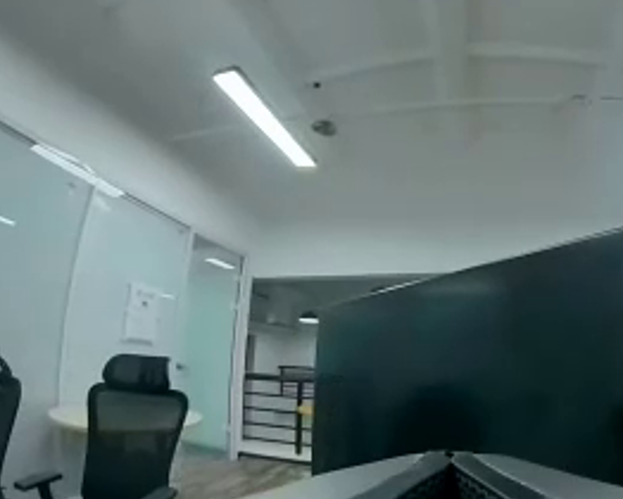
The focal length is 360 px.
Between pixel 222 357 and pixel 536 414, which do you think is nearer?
pixel 536 414

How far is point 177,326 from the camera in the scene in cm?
356.1

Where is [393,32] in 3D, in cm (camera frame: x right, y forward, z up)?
(57.5, 277.3, 184.6)

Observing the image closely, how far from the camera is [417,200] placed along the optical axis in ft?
12.711

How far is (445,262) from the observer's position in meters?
3.527

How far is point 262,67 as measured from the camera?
317.1 centimetres

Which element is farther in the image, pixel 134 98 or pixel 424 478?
pixel 134 98

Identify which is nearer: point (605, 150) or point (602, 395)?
point (602, 395)

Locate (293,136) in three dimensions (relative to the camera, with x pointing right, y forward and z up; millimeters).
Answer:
(-164, 2913, 891)

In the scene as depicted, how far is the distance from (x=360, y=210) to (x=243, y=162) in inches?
58.55

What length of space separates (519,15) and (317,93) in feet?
6.822

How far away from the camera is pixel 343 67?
327.5 centimetres

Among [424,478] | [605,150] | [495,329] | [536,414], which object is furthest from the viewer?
[605,150]

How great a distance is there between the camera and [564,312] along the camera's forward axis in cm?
13.9

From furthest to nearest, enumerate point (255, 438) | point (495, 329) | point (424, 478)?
1. point (255, 438)
2. point (495, 329)
3. point (424, 478)

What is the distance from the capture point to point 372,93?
3.516 m

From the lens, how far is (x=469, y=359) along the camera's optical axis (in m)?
0.189

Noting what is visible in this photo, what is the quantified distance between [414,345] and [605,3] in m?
3.189

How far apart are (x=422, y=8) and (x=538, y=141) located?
6.531 feet

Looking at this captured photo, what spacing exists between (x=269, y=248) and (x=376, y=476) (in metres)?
4.476

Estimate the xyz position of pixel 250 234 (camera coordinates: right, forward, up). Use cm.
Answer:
(-75.3, 468.3, 19.2)

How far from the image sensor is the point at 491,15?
2331mm

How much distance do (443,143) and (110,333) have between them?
370.9 centimetres
